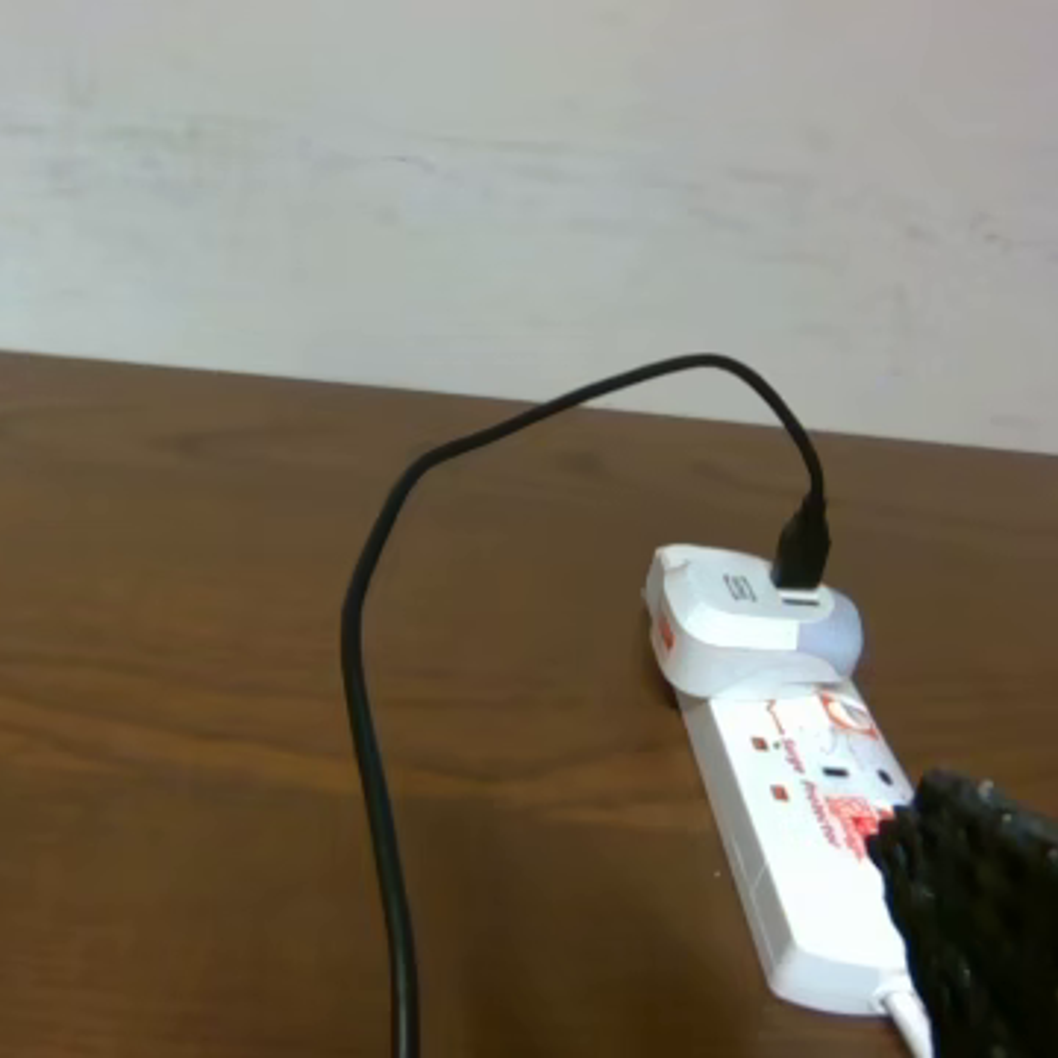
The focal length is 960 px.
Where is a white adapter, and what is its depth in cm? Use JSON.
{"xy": [753, 645], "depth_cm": 33.6}
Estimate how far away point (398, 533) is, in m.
0.470
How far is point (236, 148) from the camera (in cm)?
56.0
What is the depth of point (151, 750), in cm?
33.4
